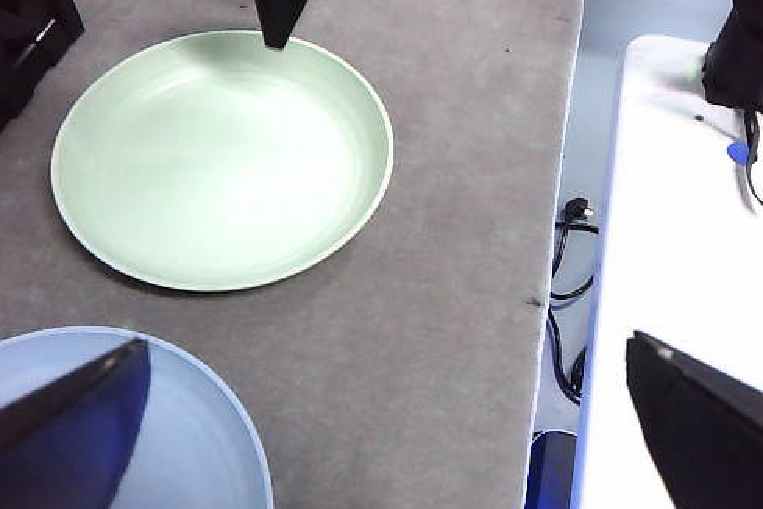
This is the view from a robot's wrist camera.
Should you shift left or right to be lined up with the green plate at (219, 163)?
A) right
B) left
B
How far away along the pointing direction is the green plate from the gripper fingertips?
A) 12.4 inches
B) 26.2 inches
A
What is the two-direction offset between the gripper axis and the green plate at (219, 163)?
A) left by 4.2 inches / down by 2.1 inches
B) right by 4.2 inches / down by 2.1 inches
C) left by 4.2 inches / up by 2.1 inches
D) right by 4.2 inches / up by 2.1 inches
A
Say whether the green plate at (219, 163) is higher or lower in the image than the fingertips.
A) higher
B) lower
A
